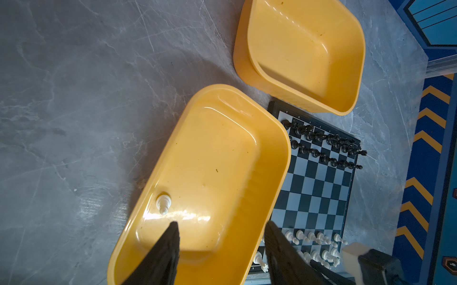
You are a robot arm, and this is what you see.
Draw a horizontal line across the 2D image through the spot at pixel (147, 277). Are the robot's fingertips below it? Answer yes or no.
no

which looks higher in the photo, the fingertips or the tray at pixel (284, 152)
the tray at pixel (284, 152)

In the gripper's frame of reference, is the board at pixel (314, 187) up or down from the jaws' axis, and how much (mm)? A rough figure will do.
down 145 millimetres

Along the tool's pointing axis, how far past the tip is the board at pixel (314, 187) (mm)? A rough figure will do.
190 millimetres

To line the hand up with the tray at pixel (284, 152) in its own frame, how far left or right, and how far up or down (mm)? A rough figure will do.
right 93 millimetres / down 33 millimetres

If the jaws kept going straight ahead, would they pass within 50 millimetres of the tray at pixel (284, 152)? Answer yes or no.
no

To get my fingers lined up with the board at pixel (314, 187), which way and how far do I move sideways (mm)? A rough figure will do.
right 193 millimetres

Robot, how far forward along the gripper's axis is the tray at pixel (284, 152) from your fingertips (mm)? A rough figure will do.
139 millimetres

